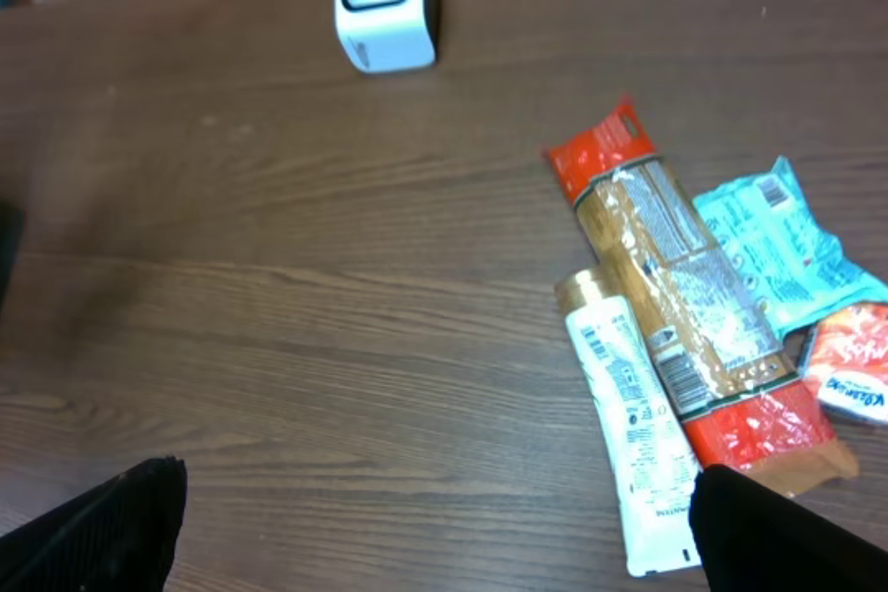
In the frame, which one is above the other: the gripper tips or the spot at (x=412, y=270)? The spot at (x=412, y=270) appears above the gripper tips in the frame.
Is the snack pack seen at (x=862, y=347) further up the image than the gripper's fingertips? Yes.
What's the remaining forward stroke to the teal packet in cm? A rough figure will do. 26 centimeters from the fingertips.
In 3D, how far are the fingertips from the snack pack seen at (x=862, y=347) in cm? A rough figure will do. 37 centimeters.
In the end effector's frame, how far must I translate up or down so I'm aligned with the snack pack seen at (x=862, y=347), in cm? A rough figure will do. Go 10 centimeters down.
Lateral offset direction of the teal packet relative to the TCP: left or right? My answer: right.
